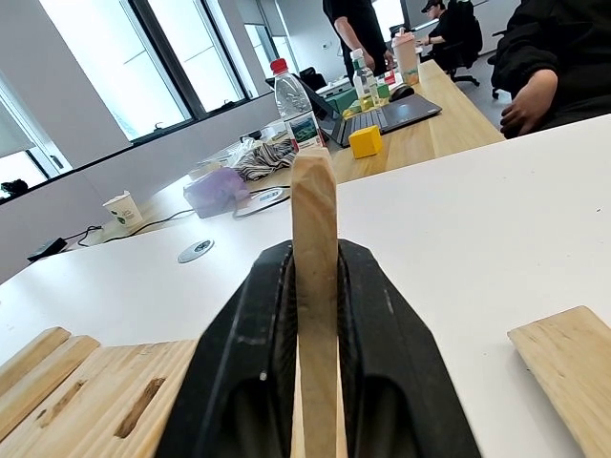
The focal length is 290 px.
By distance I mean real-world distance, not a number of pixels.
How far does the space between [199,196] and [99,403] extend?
0.494 meters

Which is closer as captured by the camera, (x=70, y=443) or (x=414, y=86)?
(x=70, y=443)

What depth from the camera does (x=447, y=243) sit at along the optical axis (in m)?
0.249

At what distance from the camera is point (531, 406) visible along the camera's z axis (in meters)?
0.132

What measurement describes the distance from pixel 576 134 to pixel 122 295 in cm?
60.9

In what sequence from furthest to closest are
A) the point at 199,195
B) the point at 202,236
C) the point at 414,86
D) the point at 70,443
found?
the point at 414,86
the point at 199,195
the point at 202,236
the point at 70,443

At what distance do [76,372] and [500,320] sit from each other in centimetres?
32.5

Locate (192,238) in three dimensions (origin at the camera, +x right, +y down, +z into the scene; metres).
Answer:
(-0.216, 0.004, 0.513)

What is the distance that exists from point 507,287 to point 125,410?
0.844ft

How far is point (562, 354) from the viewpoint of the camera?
0.427 ft

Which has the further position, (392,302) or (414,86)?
(414,86)

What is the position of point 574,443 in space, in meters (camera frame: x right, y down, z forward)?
(0.105, 0.084, 0.114)

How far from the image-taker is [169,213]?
32.93 inches

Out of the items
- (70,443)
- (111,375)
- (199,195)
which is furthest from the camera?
(199,195)

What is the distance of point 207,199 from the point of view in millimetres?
630

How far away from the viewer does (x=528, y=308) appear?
17.4 cm

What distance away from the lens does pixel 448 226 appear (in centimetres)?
27.0

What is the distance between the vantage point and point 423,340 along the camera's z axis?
6.1 centimetres

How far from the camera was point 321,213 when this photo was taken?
0.080m

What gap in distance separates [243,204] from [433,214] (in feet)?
1.343

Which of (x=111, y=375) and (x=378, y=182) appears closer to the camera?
(x=111, y=375)

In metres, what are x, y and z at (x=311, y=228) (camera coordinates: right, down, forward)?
(-0.001, -0.002, 0.081)

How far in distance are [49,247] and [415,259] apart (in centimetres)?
108.0
